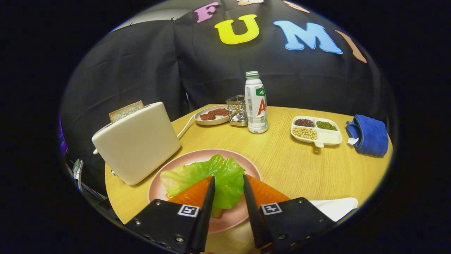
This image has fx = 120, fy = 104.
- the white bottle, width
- roughly 0.057 meters
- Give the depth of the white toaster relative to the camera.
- roughly 0.194 meters
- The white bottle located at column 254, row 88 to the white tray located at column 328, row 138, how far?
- roughly 0.252 meters
